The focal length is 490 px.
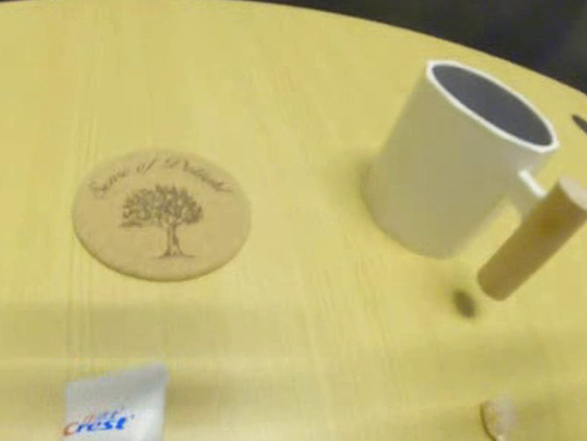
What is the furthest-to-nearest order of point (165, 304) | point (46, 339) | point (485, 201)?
1. point (485, 201)
2. point (165, 304)
3. point (46, 339)

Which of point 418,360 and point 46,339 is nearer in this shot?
point 46,339

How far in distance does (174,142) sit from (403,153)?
13.6 centimetres

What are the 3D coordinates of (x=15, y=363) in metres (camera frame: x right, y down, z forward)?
(-0.112, 0.063, 0.164)

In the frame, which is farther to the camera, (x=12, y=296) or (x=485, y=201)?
(x=485, y=201)

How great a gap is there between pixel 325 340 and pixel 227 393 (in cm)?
5.6

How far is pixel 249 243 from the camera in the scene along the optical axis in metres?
0.247

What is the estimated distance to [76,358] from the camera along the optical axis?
0.574 feet

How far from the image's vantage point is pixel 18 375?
161 mm

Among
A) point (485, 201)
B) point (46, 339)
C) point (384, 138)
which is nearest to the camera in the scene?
point (46, 339)

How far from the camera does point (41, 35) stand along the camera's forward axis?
367 millimetres

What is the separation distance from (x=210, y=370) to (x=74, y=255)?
90mm

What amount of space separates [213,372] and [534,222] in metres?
0.170

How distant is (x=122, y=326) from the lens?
19.3 centimetres

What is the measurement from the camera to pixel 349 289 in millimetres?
245

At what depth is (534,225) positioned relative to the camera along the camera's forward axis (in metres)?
0.213

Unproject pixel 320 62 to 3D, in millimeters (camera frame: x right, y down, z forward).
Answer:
(34, -167, 432)

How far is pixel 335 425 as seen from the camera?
191mm

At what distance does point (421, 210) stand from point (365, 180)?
0.053 metres

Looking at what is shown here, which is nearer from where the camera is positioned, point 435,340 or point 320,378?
point 320,378

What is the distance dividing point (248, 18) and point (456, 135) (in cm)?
33.0

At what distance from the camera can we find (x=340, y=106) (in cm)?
37.9

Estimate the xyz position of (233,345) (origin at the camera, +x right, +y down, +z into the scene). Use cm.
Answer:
(-2.6, 6.1, 20.3)
